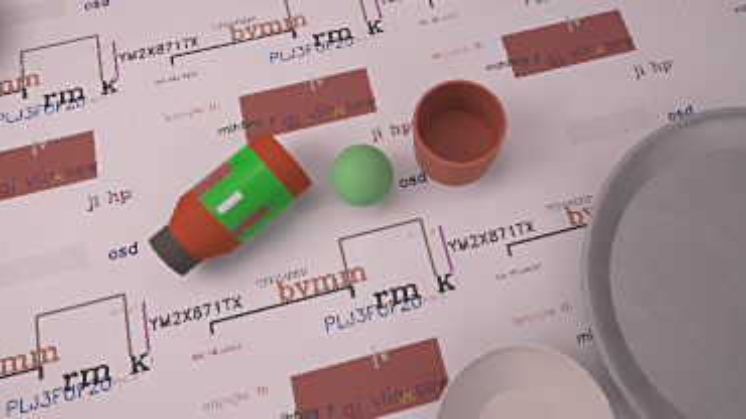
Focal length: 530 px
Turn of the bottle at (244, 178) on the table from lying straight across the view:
42 deg
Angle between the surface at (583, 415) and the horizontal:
40 deg
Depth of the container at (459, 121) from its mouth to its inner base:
1.5 inches
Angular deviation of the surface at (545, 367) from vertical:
48 deg
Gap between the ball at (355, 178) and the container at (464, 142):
0.7 inches
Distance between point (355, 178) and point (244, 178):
2.5 inches
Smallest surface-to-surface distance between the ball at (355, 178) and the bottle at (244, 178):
0.5 inches
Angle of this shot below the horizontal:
75 deg
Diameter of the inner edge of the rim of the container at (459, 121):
2.1 inches
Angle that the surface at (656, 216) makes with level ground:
0 deg
